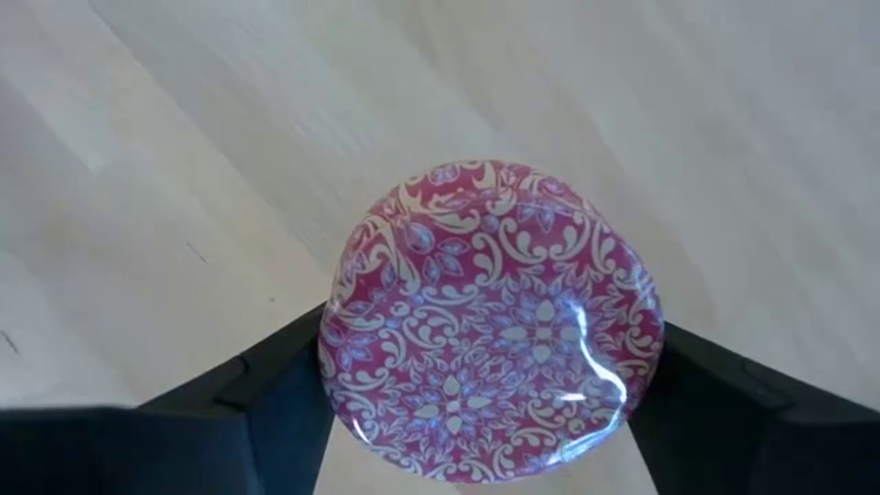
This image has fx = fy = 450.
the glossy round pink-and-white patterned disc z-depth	7.7 cm
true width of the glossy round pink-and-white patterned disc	6.0 cm
